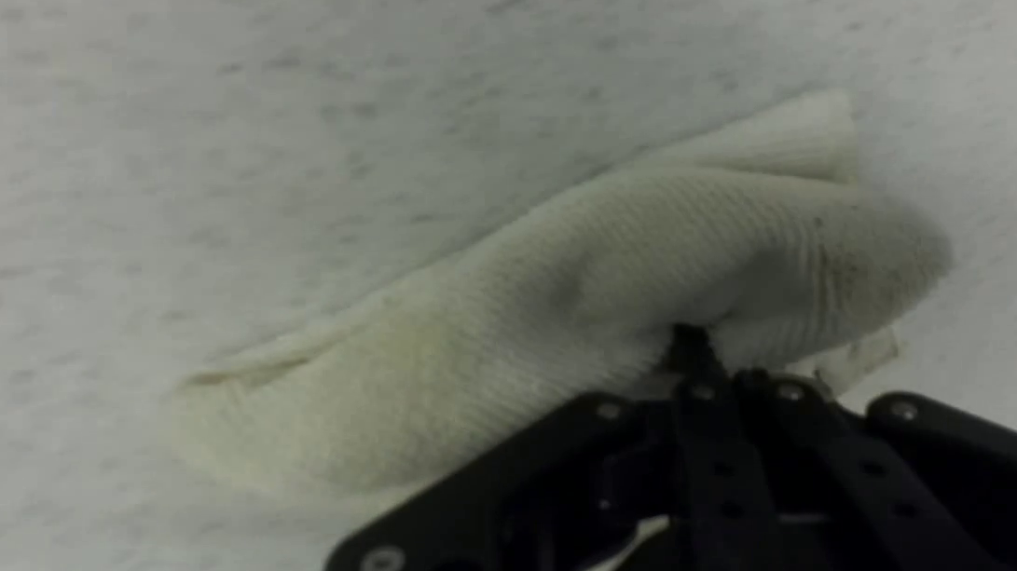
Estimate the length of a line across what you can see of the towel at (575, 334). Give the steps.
Real size ≈ 16.6 cm
Edge pixels: (207, 470), (912, 210)
Apparent size = √((912 - 207)² + (470 - 210)²) = 751 px
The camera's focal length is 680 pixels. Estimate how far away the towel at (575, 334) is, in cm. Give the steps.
Depth = focal length · real size / apparent size = 680 · 16.6 / 751 = 15.0 cm
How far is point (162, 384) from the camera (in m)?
0.14
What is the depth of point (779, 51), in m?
0.15
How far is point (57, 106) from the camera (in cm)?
11.1
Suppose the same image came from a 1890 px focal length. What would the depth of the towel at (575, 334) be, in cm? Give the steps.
Depth = focal length · real size / apparent size = 1890 · 16.6 / 751 = 41.8 cm
